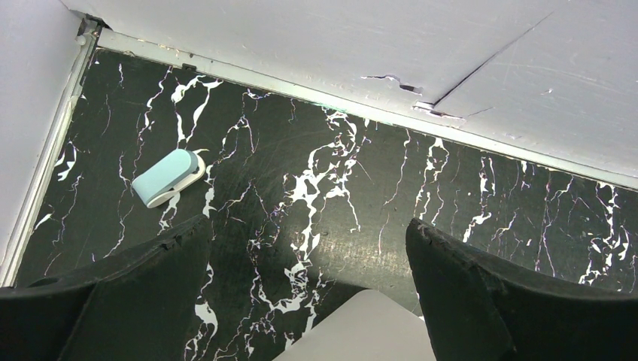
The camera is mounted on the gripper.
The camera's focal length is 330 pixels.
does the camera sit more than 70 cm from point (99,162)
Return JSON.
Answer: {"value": false}
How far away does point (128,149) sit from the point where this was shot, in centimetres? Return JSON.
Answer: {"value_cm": 32.2}
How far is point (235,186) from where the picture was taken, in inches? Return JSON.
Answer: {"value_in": 13.0}
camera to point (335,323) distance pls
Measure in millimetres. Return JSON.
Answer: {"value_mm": 313}
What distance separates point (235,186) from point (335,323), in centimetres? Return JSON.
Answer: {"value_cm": 16.6}
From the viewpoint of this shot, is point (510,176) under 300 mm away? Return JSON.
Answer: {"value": false}
